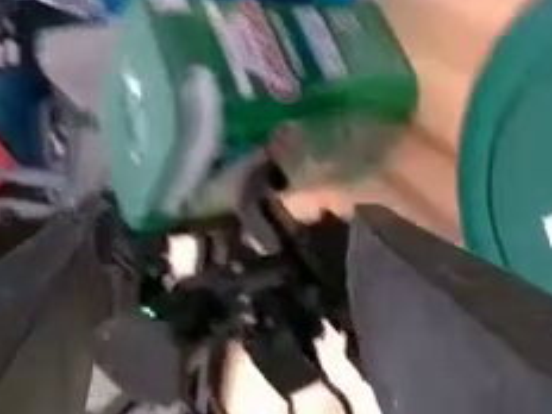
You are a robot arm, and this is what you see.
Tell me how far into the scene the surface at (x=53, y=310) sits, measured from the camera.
about 81 mm
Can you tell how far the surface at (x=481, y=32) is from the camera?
about 507 mm
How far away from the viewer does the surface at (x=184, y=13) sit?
about 506 mm
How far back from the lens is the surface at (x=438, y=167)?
about 566 mm
